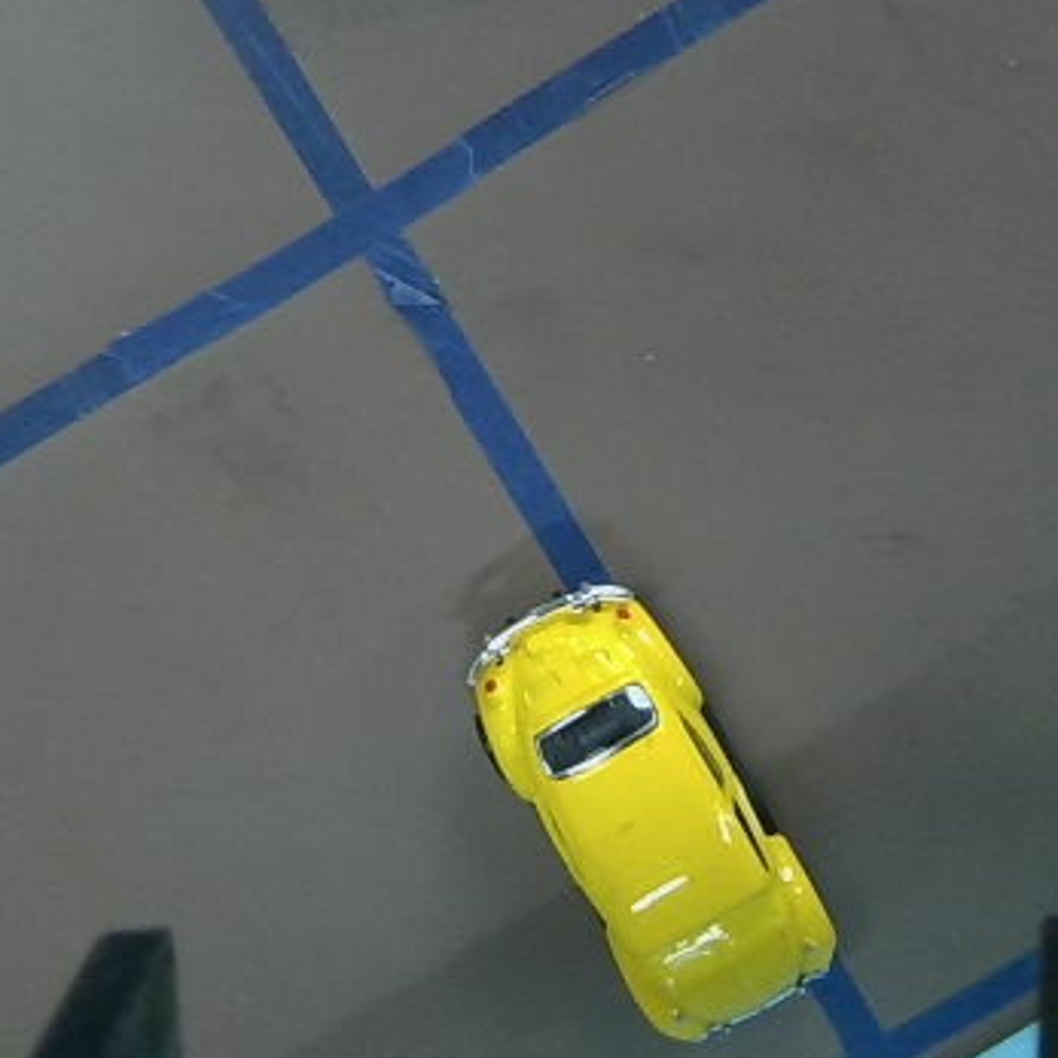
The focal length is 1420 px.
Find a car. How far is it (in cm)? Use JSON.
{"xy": [593, 724], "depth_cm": 29.9}
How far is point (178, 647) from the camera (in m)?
0.322
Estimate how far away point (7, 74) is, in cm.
29.8
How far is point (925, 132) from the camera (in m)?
0.309
